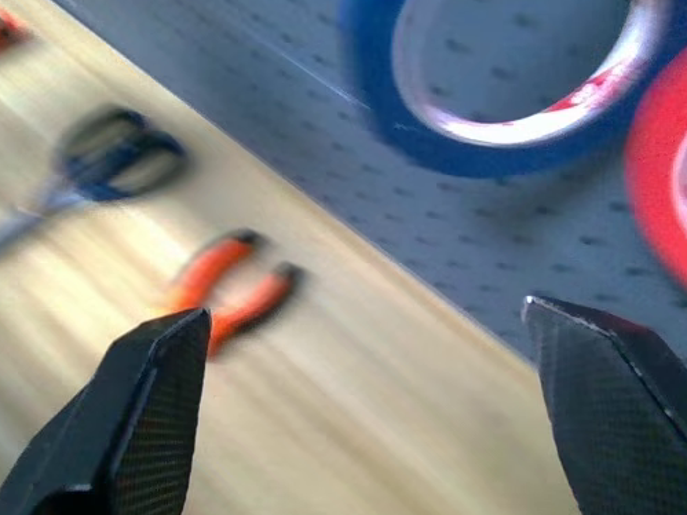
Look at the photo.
Q1. what is distance of the surface at (x=211, y=186) to the camera
[centimetres]
A1. About 38.8 centimetres

Q2. How far is the surface at (x=263, y=256) to the surface at (x=665, y=408) in centimetres?
A2. About 30.8 centimetres

Q3. From where this photo was taken, how far away is the surface at (x=263, y=256) in centimetres?
A3. About 35.8 centimetres

Q4. At what distance from the camera does the surface at (x=382, y=427) appear in centimetres?
A4. About 30.3 centimetres

Q5. Is the surface at (x=249, y=101) in front of the surface at (x=665, y=408), as seen from the camera? Return a boolean.
A5. False

Q6. I want to know how far the surface at (x=92, y=221) is from the camera. [centimetres]
A6. About 35.8 centimetres

Q7. Say whether the surface at (x=164, y=223) is located less than 80 centimetres from the camera that shot this. Return a boolean.
A7. True

Q8. How far is the surface at (x=164, y=223) from the surface at (x=211, y=186) in centimetres?
A8. About 4.5 centimetres

